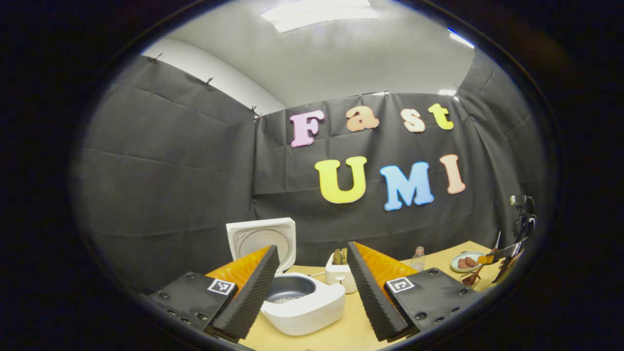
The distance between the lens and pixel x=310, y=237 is 96.8 cm.
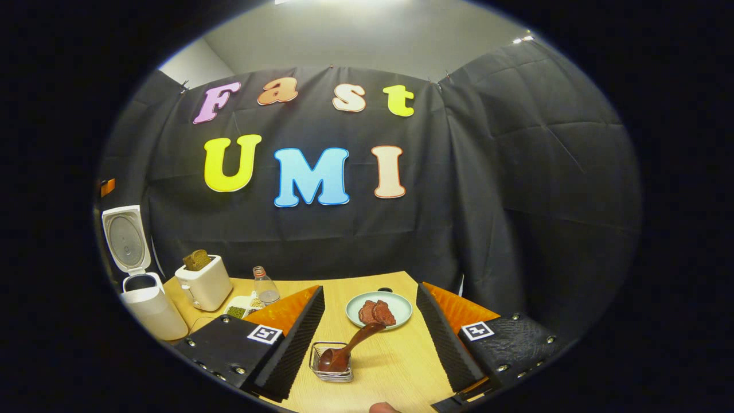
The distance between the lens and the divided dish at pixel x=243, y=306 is 43.6 cm.
